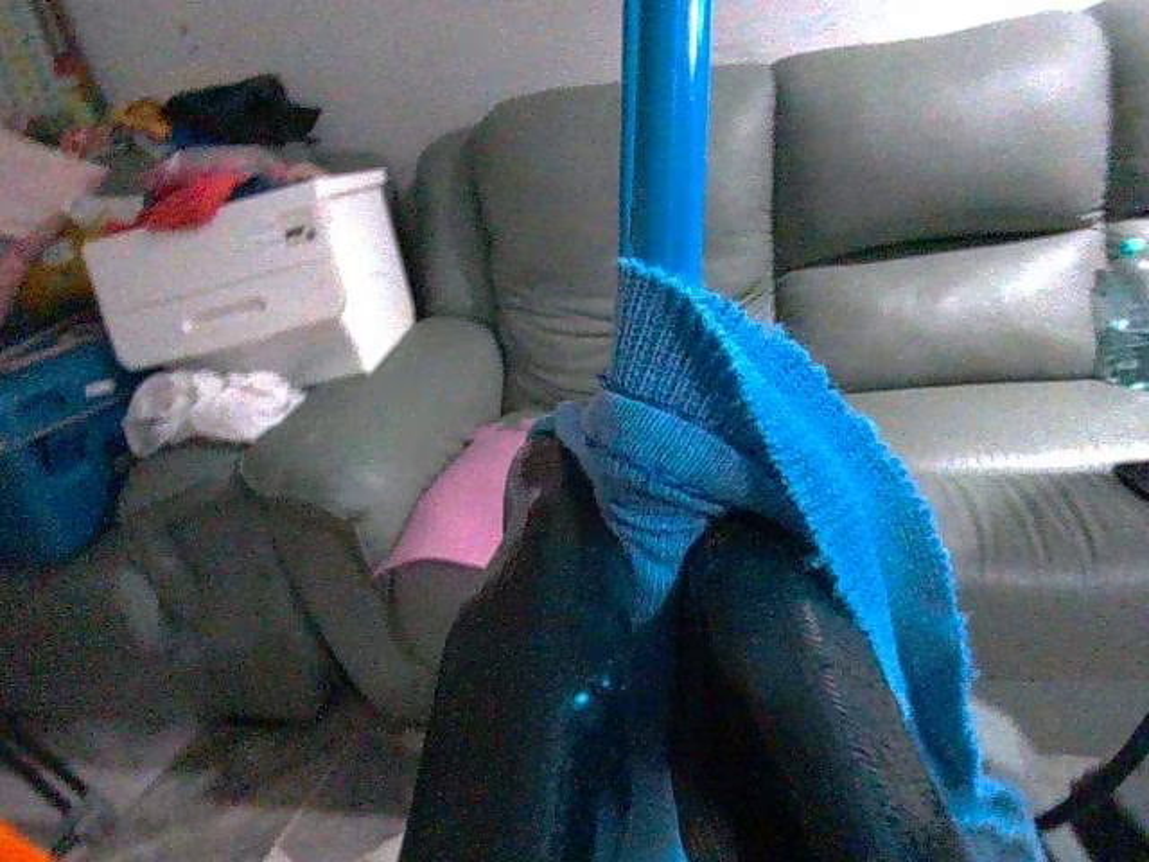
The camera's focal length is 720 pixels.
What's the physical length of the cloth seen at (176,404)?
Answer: 24.0 cm.
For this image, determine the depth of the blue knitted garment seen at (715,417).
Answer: 6.6 cm.
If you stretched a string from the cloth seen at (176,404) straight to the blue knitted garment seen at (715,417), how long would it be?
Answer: 107.0 cm.
